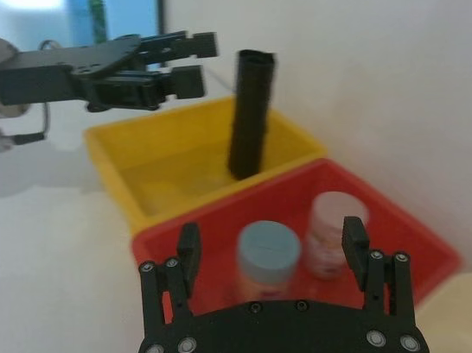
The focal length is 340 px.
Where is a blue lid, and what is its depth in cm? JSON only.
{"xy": [267, 251], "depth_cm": 26.9}
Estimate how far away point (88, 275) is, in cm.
32.1
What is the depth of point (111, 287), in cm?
31.4
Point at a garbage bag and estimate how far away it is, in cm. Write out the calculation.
Position in the image: (251, 115)
Edge pixels: (235, 114), (267, 117)
Size in pixels = √((267 − 235)² + (117 − 114)²) = 32 px
Real size ≈ 3.7 cm
Distance = focal length × real size ÷ size in pixels = 340 × 3.7 ÷ 32 = 39.3 cm
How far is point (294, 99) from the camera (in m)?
0.513
